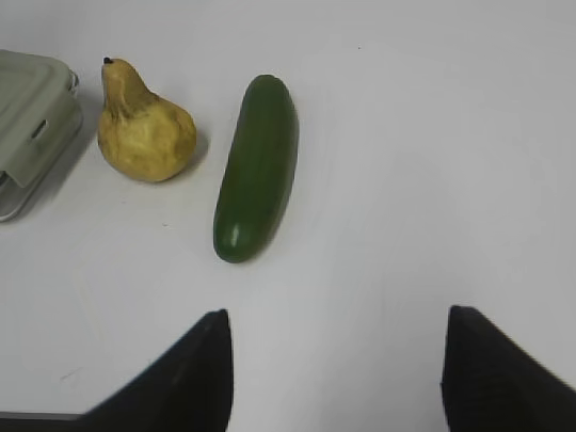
(1) If a flashlight at the cucumber were aimed straight at the pear, which way across the photo would its beam point, right or left? Return JSON.
Solution: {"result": "left"}
(2) In the camera's view, would moving the gripper a little to the right bring it sideways nearer to the pear? Return JSON.
Solution: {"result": "no"}
(3) If I tell the robot to shift its gripper rightward in the camera frame, will that help it reach the cucumber? Return JSON.
Solution: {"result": "no"}
